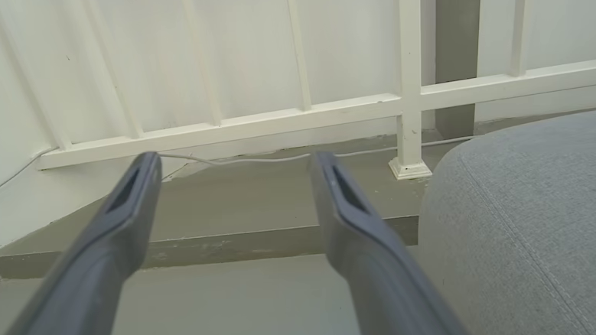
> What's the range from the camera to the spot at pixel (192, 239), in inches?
Depth: 30.3 in.
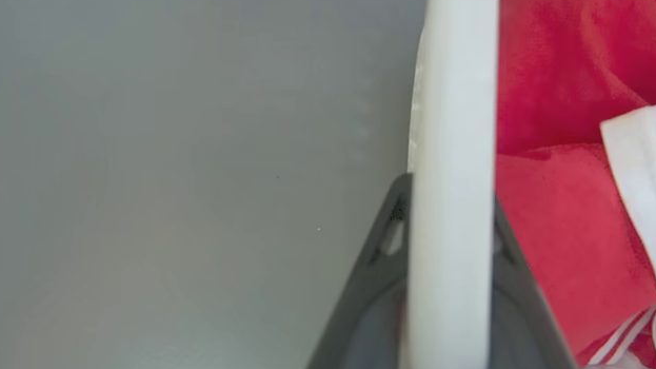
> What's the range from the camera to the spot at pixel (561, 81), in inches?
Depth: 5.8 in.
